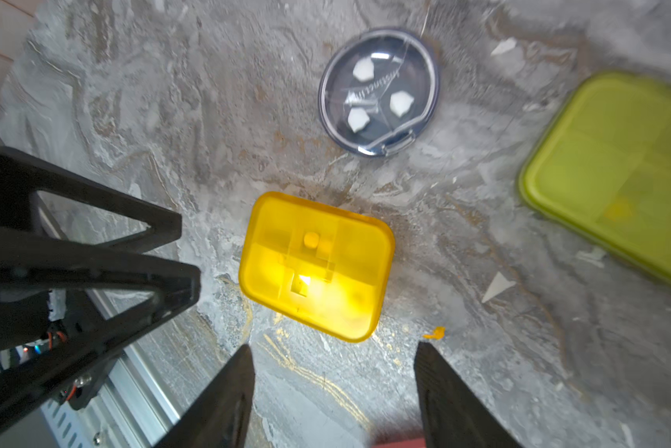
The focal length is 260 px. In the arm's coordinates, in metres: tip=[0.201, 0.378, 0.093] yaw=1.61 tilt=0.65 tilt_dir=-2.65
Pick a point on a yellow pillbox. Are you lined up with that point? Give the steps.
Yellow pillbox: at (316, 265)
Spot straight below the gripper: (370, 318)
Gap right in the picture ~ -0.033 m
Gap up in the picture ~ 0.026 m
Picture right, in the arm's axes = (cos(yaw), sin(yaw)) = (cos(1.61), sin(1.61)) = (-0.039, 0.999)
Picture up, in the arm's axes = (-sin(yaw), cos(yaw)) = (-0.999, -0.039)
Move = gap right * picture right + gap up * picture up = -0.033 * (-0.039, 0.999) + 0.026 * (-0.999, -0.039) = (-0.025, -0.034) m
New position = tip + move = (0.201, 0.378) + (-0.025, -0.034) = (0.176, 0.344) m
Length of the move = sqrt((-0.025)**2 + (-0.034)**2) = 0.042 m
Lined up (within 0.02 m)? 0.042 >= 0.02, so no
